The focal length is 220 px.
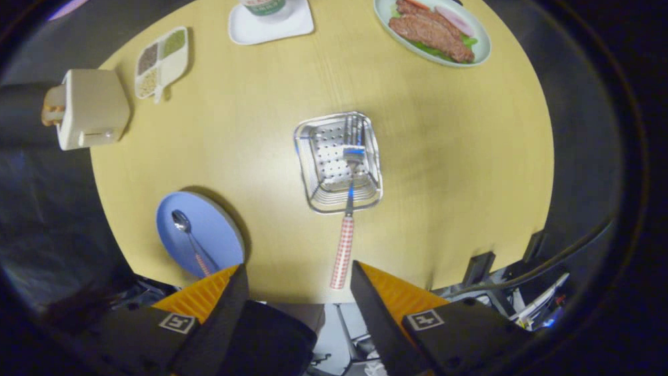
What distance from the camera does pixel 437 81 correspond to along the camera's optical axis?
0.861 feet

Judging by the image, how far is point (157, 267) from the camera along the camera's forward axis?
39.0cm

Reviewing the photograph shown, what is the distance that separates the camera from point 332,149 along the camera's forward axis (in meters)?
0.282

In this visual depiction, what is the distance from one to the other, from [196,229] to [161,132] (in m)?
0.216

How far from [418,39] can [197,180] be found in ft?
1.395

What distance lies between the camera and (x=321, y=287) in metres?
0.359

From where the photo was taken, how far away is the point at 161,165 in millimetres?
305

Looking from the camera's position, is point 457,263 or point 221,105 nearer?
point 221,105

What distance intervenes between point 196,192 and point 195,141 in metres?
0.099

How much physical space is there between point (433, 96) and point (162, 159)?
46.7 cm

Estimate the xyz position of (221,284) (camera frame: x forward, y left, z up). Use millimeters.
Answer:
(103, 63, -66)

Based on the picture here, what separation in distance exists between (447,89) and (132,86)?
0.595 m

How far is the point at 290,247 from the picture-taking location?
0.338 metres

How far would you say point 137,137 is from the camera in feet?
0.955

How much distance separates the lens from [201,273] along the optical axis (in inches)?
13.96

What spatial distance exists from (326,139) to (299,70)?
12.4 centimetres

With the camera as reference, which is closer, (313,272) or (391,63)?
(391,63)

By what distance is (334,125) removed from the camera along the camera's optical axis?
0.272 meters

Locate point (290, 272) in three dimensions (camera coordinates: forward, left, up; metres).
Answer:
(0.352, 0.072, -0.170)

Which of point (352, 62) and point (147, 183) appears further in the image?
point (147, 183)

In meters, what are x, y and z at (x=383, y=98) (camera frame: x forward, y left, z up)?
(0.276, -0.072, 0.141)
